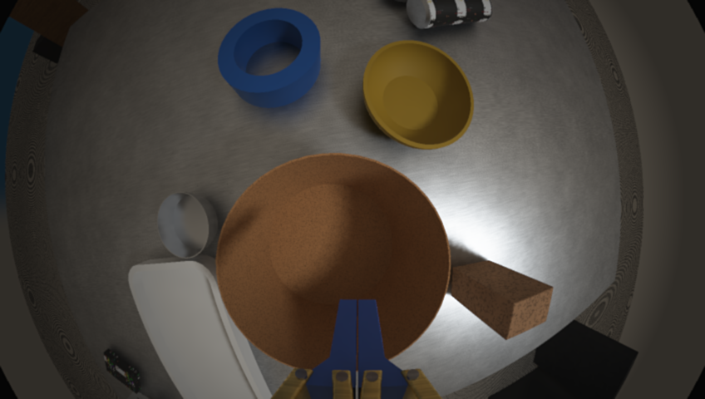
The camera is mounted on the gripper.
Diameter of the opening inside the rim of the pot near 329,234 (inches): 6.9
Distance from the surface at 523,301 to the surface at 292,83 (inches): 12.0
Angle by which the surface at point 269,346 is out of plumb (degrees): 3
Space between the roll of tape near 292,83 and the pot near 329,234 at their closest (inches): 3.5
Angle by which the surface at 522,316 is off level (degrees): 0
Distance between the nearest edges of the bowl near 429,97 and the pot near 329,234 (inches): 2.0
